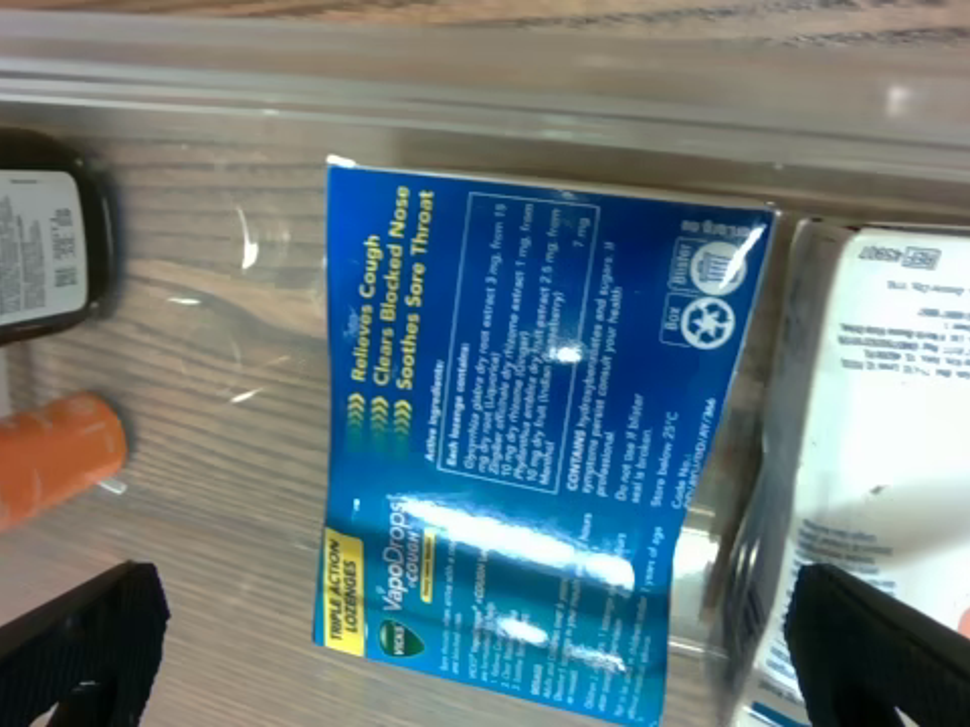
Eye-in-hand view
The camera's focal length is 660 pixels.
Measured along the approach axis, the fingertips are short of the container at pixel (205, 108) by four inches.
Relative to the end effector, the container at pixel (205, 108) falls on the left.
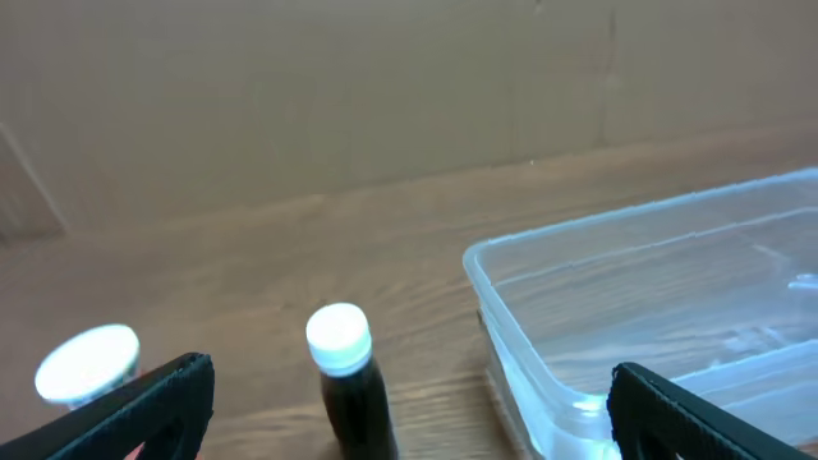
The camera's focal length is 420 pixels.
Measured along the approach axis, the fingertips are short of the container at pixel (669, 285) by nine inches.
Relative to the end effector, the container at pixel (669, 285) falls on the right.
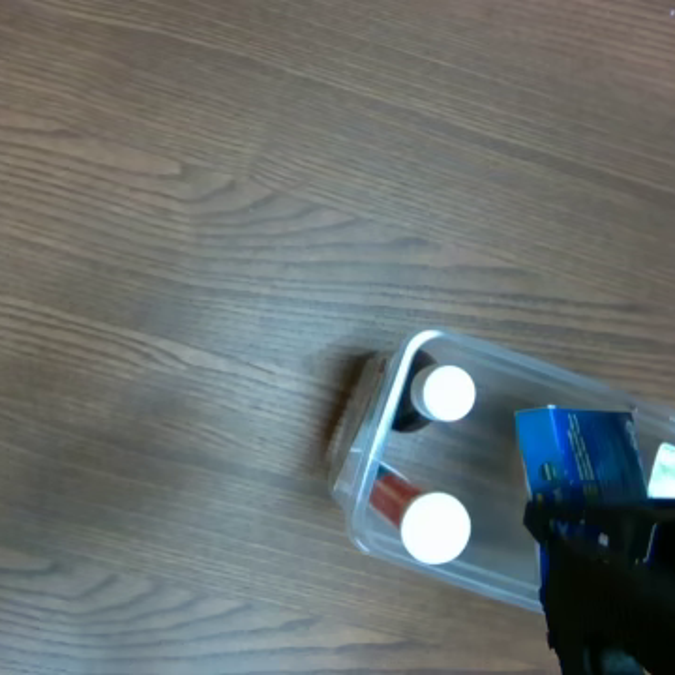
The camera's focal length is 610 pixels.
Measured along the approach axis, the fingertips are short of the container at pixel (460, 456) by eleven inches.
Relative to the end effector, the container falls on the right.
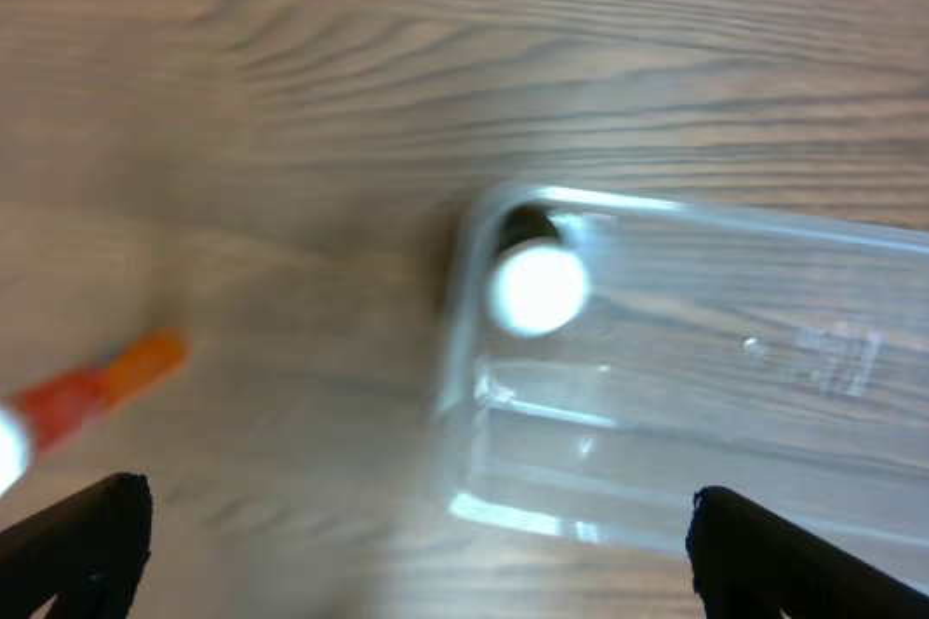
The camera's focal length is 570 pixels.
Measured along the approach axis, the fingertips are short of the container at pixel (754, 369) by seven inches.
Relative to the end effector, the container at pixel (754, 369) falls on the right.
